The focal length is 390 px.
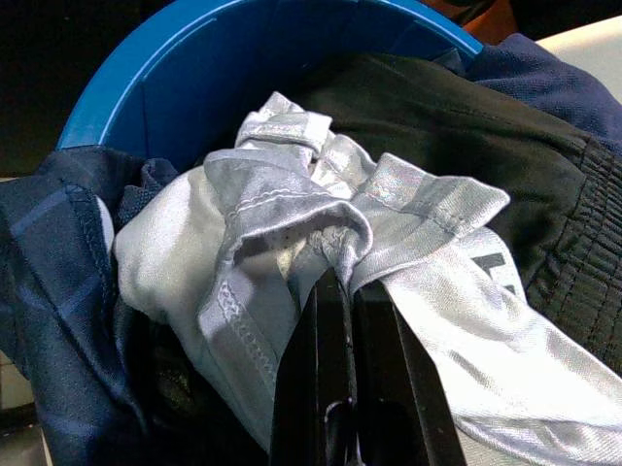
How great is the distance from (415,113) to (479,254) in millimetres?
100

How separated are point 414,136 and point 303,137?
55 mm

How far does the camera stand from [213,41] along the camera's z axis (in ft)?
0.621

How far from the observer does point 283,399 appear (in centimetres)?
6.8

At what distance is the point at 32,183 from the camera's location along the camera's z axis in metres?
0.126

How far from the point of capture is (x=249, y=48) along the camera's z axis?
21.3 cm

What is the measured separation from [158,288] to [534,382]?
0.369ft

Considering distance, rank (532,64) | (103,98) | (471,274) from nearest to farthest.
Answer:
(471,274) < (103,98) < (532,64)

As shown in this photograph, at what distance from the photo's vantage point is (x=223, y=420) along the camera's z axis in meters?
0.118

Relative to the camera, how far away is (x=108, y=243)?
0.445 feet

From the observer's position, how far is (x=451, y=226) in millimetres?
106

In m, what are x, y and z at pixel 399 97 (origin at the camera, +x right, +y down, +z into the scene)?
(0.045, -0.067, 0.201)

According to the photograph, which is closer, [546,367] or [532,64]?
[546,367]

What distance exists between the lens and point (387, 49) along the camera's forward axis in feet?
0.805

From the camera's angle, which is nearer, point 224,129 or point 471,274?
point 471,274

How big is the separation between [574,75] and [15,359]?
0.924 feet

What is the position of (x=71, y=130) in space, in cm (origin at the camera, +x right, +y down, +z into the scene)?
(-8.5, -3.5, 13.9)

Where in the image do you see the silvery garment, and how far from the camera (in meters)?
[321,222], 0.112 meters
